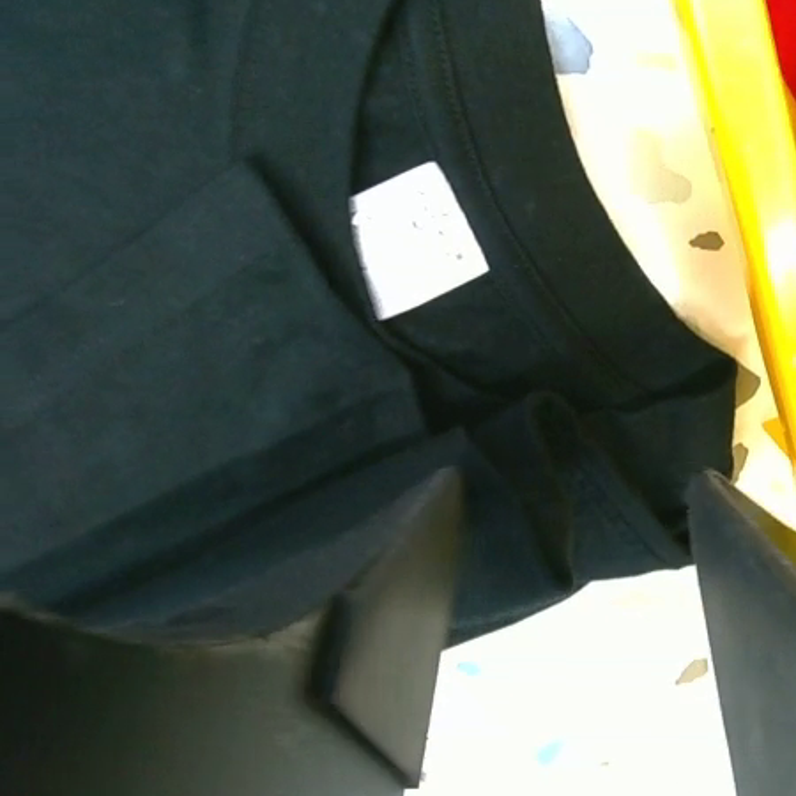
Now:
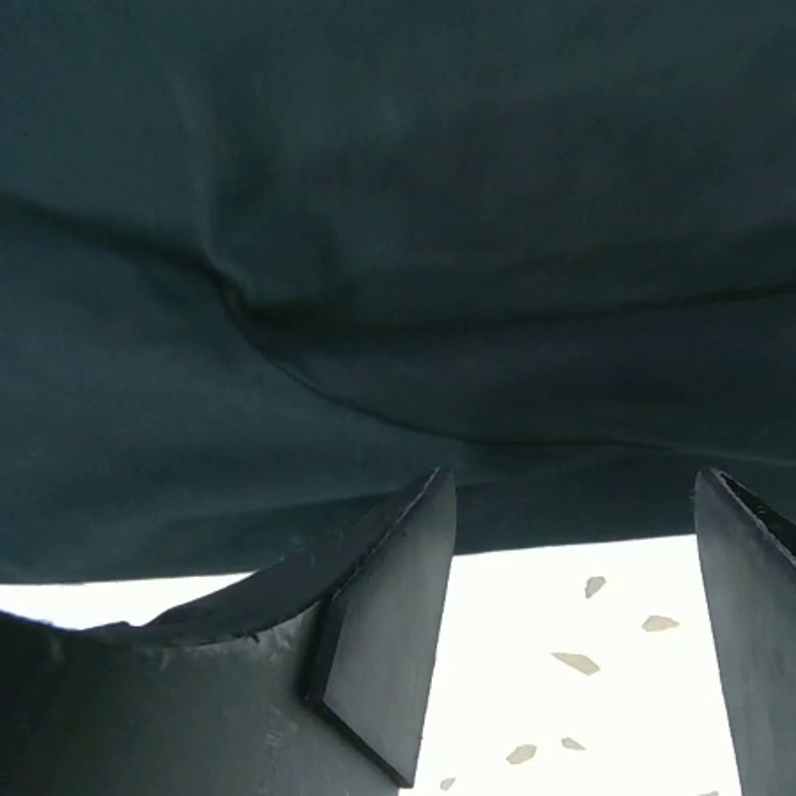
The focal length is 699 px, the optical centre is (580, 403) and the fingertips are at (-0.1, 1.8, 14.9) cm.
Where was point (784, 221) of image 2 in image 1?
[288, 431]
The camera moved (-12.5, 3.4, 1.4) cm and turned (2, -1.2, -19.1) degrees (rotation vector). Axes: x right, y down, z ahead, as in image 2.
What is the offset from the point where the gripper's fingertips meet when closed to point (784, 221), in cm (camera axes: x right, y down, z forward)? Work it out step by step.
Match in image 1: (288, 431)
Lens distortion: small
With the camera's turn undone = (288, 431) rotated by (-2, 1.2, 19.1) degrees = (308, 361)
Disparity in x = 308 - 784 = -476 px
Pixels from centre = 308 - 580 = -272 px
Depth = (focal length × move right - pixels from centre × move ahead) / disparity = (699 × (-12.5) - (-272) × 1.4) / (-476) = (-8737.5 - (-380.8)) / (-476) = -8356.7 / (-476) = 17.6 cm
Right of the camera = (x - centre x) × depth / focal length = (784 - 580) × 17.6 / 699 = 5.1 cm
Down from the camera = (y - centre y) × depth / focal length = (221 - 403) × 17.6 / 699 = -4.6 cm
Offset = (right, down, depth) - fingertips = (5.1, -4.6, 17.6) - (-0.1, 1.8, 14.9) = (5.2, -6.4, 2.7) cm
Would the fingertips close on that exact spot? no
